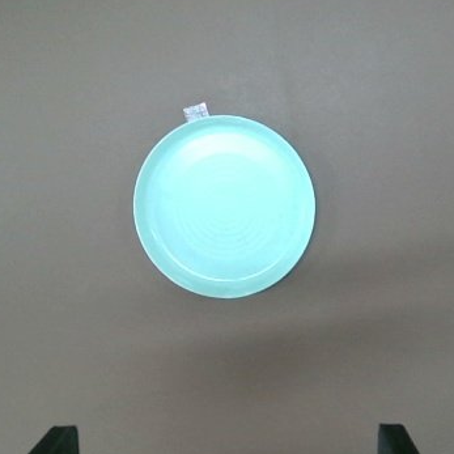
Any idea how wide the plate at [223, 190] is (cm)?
18 cm.
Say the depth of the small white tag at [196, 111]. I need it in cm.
52 cm.
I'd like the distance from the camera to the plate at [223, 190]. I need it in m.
0.52 m.
